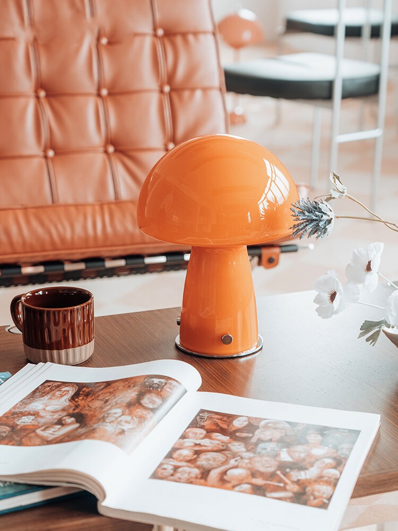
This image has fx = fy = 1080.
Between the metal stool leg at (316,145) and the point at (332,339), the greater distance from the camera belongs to the metal stool leg at (316,145).
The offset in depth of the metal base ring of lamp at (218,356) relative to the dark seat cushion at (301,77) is -1.51 m.
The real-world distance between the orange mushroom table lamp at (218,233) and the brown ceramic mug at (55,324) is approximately 0.22 m.
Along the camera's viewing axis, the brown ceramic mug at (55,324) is 1.28 m out.
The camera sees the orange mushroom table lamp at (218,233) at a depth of 1.25 m.
